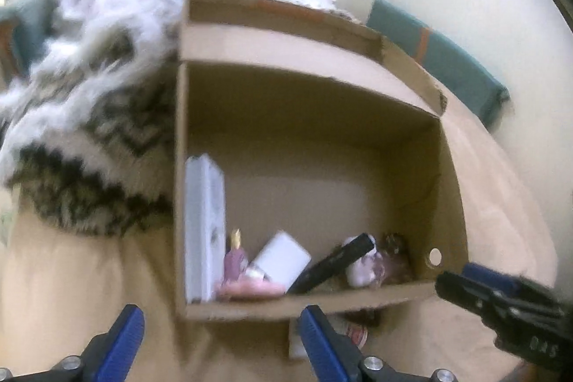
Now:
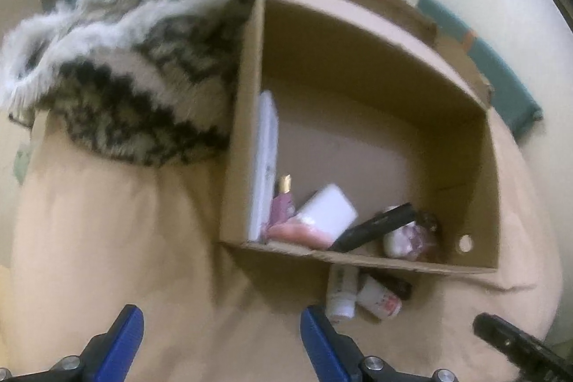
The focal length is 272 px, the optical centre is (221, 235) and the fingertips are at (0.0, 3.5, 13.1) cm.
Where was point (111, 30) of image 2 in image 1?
[59, 111]
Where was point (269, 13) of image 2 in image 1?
[194, 78]
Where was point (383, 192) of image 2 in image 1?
[341, 224]
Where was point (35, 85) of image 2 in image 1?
[2, 169]
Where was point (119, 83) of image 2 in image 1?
[70, 167]
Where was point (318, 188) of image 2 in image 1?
[268, 237]
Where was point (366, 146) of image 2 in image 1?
[317, 182]
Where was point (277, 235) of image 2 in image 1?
[228, 293]
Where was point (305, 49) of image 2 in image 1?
[240, 102]
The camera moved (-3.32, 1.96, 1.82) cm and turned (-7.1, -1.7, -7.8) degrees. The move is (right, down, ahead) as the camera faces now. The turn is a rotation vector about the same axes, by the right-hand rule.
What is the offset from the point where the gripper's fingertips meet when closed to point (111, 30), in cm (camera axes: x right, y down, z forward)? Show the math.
Same point in image 1: (59, 111)
Lens distortion: too large to triangulate
Depth by eye ≈ 18.1 cm
Right of the camera ≈ -10.1 cm
Down from the camera ≈ -18.8 cm
From the fingertips = (right, down, depth) - fingertips = (-10.1, -18.8, 18.1) - (0.0, 3.5, 13.1) = (-10.1, -22.3, 5.0) cm
Between the fingers? no
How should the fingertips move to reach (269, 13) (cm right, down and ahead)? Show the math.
Same point in image 1: (194, 78)
Lens distortion: too large to triangulate
Depth by eye ≈ 15.2 cm
Right of the camera ≈ 3.6 cm
Down from the camera ≈ -16.8 cm
From the fingertips = (right, down, depth) - fingertips = (3.6, -16.8, 15.2) - (0.0, 3.5, 13.1) = (3.6, -20.3, 2.1) cm
Between the fingers? no
